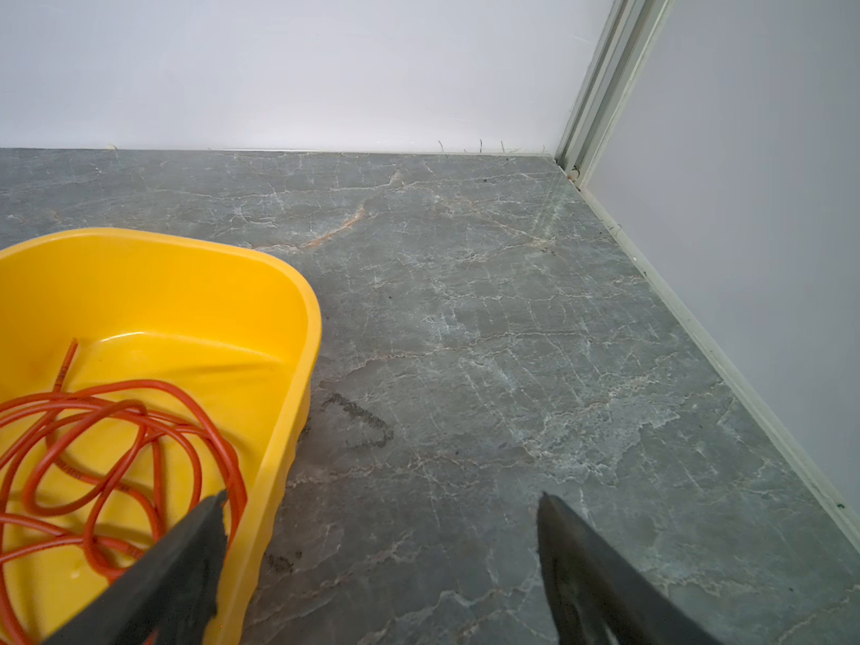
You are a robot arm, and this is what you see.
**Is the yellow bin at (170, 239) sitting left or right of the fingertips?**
left

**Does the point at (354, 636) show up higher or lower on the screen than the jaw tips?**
lower

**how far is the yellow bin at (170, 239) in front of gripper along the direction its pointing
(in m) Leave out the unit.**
0.114

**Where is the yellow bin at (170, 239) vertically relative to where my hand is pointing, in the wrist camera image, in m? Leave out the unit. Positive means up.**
0.036

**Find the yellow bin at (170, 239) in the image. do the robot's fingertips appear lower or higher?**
lower

